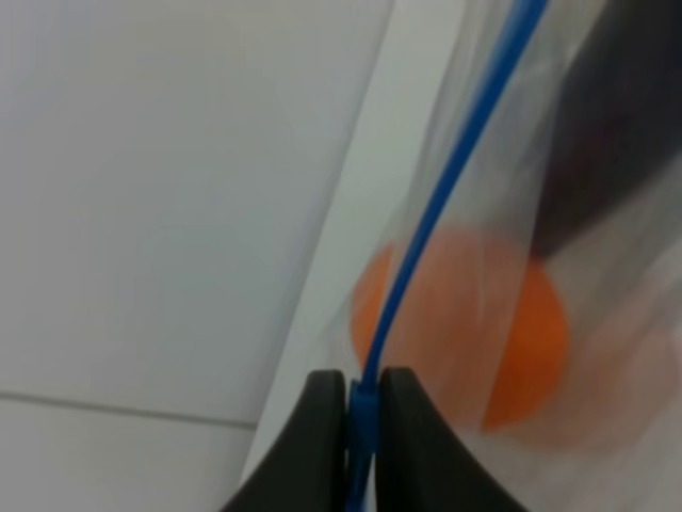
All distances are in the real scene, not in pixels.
The distance separating the point at <116, 392> and the point at <100, 451> is roughly 4cm.
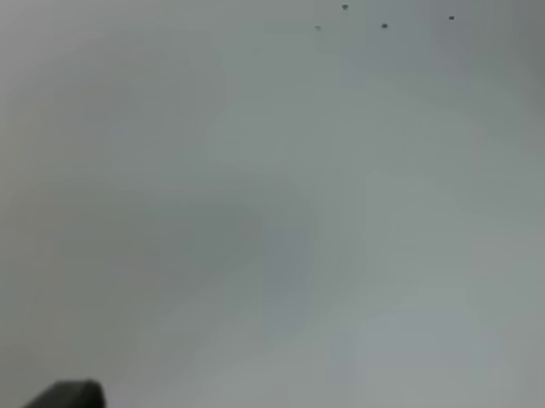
The distance separating the point at <103, 168> and the point at <31, 225> is roughly 4cm.
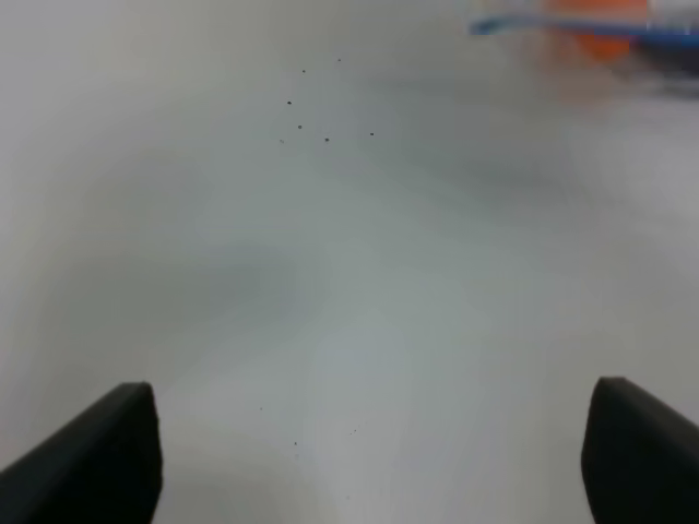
The distance separating the point at <216, 310> and the point at <40, 20> is roughly 33cm.
